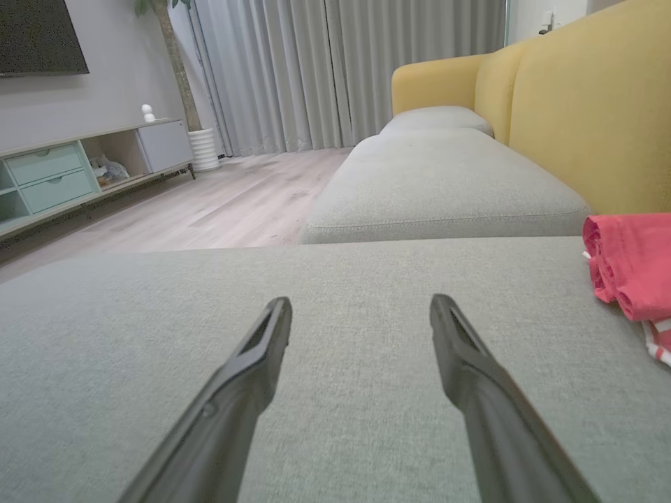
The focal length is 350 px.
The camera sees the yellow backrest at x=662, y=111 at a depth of 0.45 m.
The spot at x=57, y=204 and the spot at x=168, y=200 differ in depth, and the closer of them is the spot at x=57, y=204.
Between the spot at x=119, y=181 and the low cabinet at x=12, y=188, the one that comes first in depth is the low cabinet at x=12, y=188.
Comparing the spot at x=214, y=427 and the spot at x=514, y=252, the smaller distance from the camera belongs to the spot at x=214, y=427.
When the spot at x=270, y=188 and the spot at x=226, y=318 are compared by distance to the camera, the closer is the spot at x=226, y=318.
